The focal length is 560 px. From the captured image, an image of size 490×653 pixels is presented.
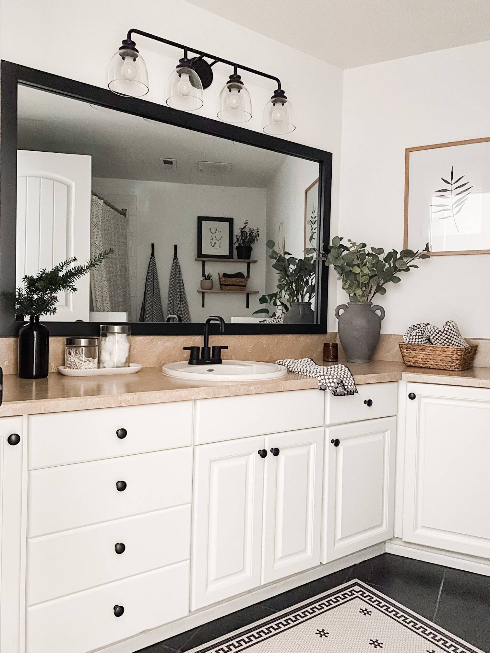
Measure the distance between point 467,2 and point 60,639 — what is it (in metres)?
2.78

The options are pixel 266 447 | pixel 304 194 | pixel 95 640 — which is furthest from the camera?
pixel 304 194

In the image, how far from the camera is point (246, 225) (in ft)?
8.54

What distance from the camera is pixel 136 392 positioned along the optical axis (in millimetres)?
1641

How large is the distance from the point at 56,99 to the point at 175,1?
2.41 feet

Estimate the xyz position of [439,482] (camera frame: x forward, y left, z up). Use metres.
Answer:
(2.35, -0.82, -0.66)

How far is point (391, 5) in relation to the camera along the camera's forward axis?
7.90 ft

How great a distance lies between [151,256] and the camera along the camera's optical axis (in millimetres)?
2327

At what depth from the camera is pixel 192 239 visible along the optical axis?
245 cm

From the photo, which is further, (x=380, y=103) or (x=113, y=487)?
(x=380, y=103)

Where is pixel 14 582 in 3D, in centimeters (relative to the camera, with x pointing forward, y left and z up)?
(144, 59, -66)

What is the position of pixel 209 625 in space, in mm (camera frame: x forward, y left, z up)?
(1904, 120, -1017)

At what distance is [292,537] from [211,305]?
1.03 metres

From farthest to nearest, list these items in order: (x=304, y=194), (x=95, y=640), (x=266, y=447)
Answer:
(x=304, y=194), (x=266, y=447), (x=95, y=640)

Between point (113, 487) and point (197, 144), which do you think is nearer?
point (113, 487)

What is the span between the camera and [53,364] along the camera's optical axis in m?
2.05

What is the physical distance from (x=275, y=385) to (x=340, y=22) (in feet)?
5.70

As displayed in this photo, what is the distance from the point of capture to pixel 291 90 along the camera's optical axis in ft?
9.14

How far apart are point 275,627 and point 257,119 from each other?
7.01 ft

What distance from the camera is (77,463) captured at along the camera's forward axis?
1543 millimetres

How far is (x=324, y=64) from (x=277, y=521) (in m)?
2.29

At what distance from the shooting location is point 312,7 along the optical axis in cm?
244

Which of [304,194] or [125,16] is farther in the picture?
[304,194]
